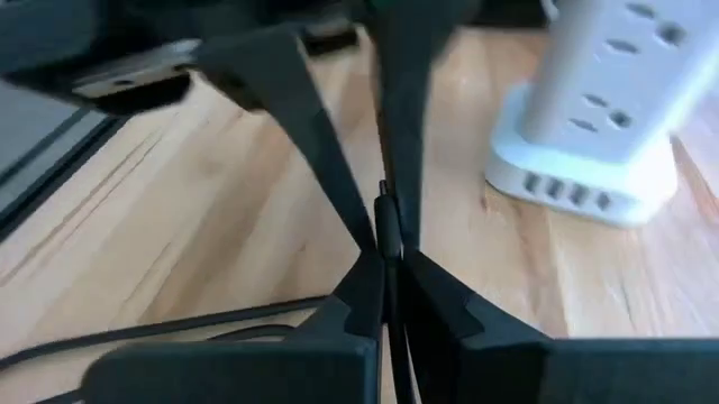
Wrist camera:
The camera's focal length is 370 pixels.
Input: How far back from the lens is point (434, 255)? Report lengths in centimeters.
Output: ~16.8cm
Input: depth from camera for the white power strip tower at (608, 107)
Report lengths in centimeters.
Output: ~15.2cm
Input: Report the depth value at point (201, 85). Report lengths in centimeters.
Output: ~27.9cm
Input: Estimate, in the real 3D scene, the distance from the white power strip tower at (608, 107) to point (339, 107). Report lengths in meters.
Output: ~0.158m
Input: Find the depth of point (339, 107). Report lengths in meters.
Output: ~0.253m
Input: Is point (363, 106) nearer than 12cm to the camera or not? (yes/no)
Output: No
